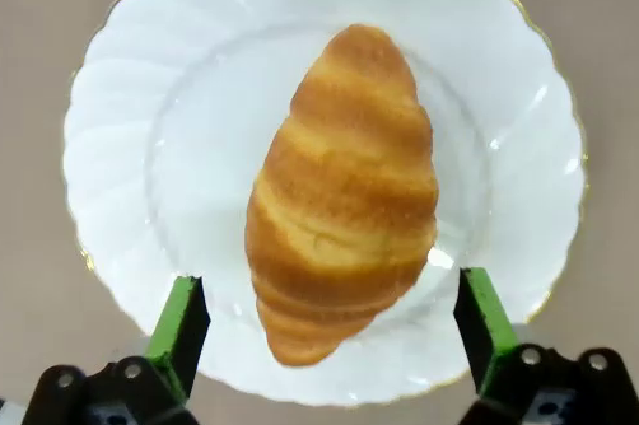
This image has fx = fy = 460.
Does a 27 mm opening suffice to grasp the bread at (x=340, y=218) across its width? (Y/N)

N

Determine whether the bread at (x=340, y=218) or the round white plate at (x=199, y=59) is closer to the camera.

Between the bread at (x=340, y=218) and the round white plate at (x=199, y=59), the one more in the foreground is the bread.

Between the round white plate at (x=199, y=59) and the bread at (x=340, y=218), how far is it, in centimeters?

Measured point to point, the bread at (x=340, y=218) and the round white plate at (x=199, y=59) are 8.1 cm apart.

